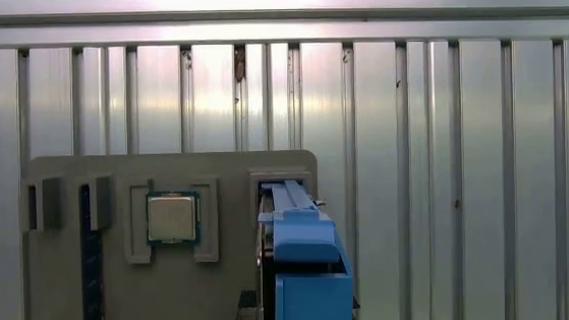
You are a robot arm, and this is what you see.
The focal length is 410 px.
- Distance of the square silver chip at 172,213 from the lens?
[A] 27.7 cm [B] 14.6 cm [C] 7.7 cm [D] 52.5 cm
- A
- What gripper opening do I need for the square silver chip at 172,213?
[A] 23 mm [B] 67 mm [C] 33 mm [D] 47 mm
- C
